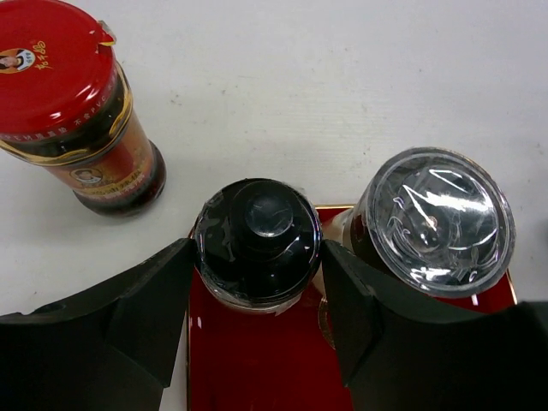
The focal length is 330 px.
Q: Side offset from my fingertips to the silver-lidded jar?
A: Right: 2.8 inches.
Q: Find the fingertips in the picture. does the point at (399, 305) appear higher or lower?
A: Lower.
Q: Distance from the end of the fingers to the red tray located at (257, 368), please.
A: 4.8 inches.
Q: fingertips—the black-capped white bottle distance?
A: 1.7 inches.
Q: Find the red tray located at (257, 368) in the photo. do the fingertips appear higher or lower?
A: Higher.
